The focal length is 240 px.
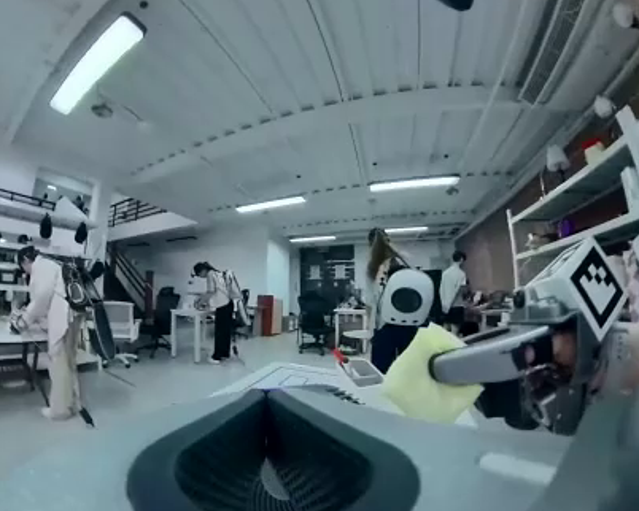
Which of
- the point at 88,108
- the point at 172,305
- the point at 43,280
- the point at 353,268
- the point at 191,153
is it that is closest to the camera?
the point at 43,280

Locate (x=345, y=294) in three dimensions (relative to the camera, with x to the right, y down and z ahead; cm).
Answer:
(59.9, 86.6, 542.4)

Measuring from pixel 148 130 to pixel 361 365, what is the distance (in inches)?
123.47

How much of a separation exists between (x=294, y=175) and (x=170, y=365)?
11.124 ft

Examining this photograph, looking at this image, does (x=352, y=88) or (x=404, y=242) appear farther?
(x=404, y=242)

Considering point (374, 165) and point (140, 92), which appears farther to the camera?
point (374, 165)

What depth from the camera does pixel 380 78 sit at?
198.7cm

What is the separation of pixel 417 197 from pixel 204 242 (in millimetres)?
4685

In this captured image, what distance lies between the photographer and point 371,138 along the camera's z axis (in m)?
2.92

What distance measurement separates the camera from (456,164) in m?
3.49

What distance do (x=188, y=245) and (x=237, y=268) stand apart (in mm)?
1407

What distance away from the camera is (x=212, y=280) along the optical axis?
3.22 m

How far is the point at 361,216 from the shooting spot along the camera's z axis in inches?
221.67

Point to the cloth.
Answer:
[409, 381]

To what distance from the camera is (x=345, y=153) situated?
3218mm

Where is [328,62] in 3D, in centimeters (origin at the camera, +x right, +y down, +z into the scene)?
(14.5, -163.6, 178.6)

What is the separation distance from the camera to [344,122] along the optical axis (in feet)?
7.65

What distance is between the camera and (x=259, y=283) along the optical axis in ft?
16.36
